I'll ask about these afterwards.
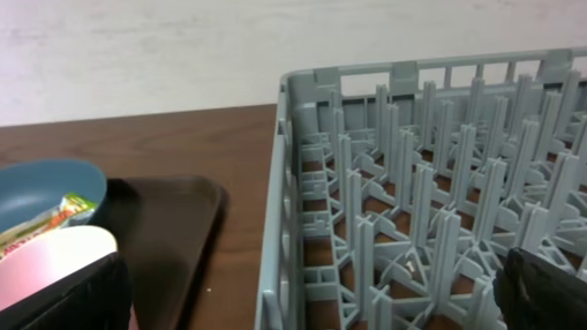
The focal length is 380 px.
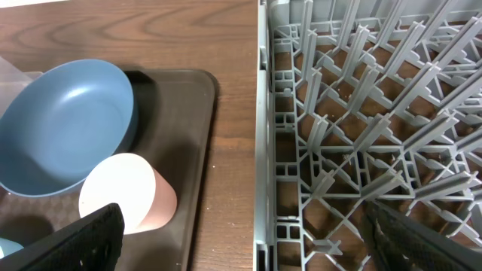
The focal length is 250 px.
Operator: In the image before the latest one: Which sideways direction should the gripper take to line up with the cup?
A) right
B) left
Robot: B)
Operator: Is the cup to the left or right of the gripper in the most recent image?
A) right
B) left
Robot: B)
